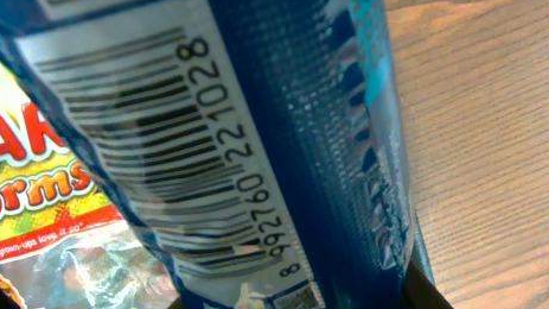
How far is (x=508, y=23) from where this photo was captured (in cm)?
17.7

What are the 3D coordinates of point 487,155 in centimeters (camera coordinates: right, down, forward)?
(11.7, 0.1, 20.2)

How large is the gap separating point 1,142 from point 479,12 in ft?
0.722

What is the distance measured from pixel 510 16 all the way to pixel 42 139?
220 mm

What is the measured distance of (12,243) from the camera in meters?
0.171

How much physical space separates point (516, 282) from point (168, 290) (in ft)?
0.686

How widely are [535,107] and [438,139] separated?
2.22 inches

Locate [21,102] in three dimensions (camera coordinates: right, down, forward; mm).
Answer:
(-104, -21, 166)

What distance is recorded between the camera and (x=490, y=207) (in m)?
0.214

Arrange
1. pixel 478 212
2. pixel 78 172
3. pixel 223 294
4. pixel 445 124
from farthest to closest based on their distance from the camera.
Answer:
pixel 478 212
pixel 445 124
pixel 78 172
pixel 223 294

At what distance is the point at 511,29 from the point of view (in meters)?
0.178

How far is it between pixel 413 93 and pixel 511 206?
0.096 metres

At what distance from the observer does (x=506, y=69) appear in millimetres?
185

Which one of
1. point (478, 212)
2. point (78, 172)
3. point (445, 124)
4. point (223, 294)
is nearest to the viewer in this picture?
point (223, 294)

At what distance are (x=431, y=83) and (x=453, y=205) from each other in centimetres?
7.3

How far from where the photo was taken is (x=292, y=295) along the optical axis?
61 millimetres

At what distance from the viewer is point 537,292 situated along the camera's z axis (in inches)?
9.44

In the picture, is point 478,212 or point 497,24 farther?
point 478,212

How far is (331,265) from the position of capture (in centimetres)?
6.0

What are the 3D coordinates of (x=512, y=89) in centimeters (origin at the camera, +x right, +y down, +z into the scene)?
(12.5, -3.4, 18.9)

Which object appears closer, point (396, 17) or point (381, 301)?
point (381, 301)

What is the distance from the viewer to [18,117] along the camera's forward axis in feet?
0.548

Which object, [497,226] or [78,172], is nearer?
[78,172]
